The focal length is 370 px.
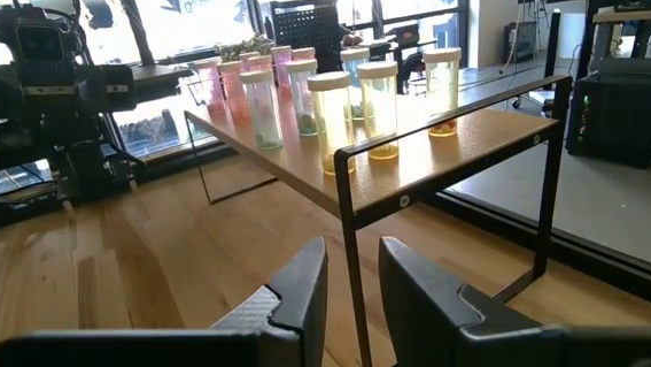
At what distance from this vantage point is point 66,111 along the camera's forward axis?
0.499 metres

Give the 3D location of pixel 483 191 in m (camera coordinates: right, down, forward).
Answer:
(0.941, 0.048, 2.208)

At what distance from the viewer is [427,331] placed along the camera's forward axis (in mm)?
71

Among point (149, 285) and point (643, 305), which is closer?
point (643, 305)

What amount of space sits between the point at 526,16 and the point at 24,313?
237.39 inches

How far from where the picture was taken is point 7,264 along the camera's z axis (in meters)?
0.485

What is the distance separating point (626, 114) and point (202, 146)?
2.500 m

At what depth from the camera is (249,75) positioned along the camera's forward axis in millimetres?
283

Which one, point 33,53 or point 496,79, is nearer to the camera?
point 33,53

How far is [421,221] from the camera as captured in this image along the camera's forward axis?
1.509 feet

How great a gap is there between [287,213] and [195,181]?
0.246 metres

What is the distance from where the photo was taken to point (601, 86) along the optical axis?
2248 mm

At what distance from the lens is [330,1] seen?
2501 millimetres

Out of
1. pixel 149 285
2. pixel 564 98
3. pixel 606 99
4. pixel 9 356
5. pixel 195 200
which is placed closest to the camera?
pixel 9 356

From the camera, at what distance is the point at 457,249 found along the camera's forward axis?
40.0 centimetres

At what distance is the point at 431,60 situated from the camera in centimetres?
26.3

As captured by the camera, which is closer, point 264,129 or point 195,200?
point 264,129

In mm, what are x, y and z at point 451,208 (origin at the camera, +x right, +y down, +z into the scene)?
(156, 31, 459)

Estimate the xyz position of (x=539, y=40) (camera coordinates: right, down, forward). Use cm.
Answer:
(289.1, -192.7, 503.6)

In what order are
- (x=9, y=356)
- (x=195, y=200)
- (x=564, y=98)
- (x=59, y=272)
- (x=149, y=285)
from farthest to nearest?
(x=195, y=200) → (x=59, y=272) → (x=149, y=285) → (x=564, y=98) → (x=9, y=356)

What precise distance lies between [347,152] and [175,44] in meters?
3.808

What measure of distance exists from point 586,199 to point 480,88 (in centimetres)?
241.3

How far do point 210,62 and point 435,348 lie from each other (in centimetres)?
44.2
